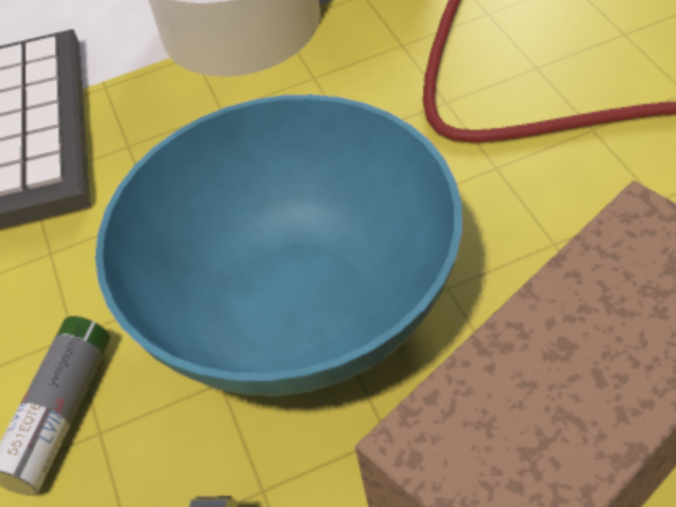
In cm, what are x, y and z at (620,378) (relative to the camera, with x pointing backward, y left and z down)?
(-30.3, -9.1, 4.0)

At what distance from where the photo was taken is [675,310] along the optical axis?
316mm

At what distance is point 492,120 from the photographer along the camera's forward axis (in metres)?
0.453

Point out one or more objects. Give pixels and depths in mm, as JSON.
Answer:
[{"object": "bowl", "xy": [279, 243], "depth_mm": 415}, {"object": "battery", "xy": [49, 407], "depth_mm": 358}]

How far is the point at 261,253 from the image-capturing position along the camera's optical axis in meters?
0.413

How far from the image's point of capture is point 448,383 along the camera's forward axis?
1.013ft

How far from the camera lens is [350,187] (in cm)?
41.1

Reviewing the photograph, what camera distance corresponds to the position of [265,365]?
0.375 m

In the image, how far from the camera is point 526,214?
1.360 ft

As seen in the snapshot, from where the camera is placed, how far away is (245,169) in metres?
0.414

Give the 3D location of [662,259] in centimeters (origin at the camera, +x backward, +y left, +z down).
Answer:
(-33.0, -11.4, 0.2)
